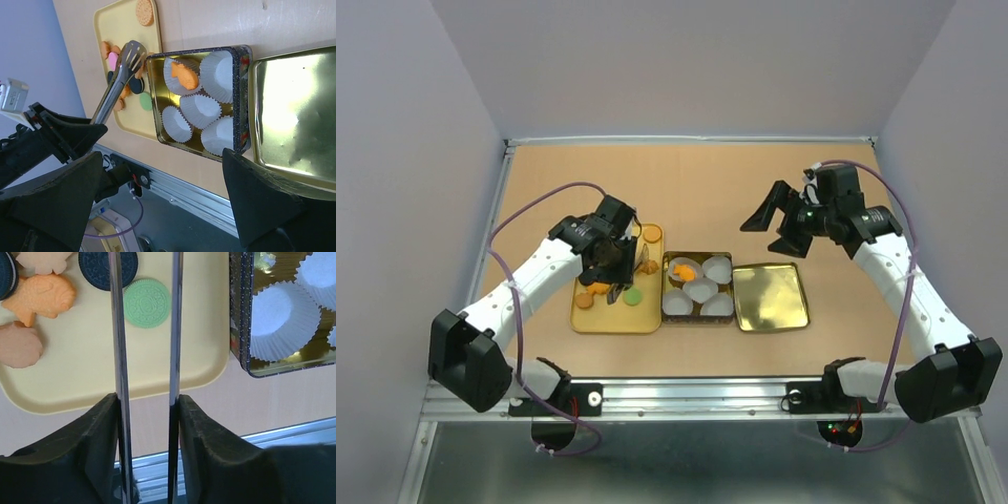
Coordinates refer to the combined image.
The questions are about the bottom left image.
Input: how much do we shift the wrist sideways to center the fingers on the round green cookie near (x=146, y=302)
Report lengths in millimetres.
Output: Left 5 millimeters.
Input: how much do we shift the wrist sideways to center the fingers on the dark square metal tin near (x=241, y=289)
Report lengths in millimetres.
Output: Right 68 millimeters.
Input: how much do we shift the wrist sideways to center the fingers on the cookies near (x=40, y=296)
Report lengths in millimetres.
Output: Left 88 millimeters.
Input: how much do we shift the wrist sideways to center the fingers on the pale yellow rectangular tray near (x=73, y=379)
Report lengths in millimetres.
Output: Left 80 millimeters.
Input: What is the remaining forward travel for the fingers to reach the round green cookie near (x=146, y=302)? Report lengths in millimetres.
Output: 111 millimeters.
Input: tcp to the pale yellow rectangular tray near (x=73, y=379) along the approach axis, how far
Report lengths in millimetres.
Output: 82 millimeters.
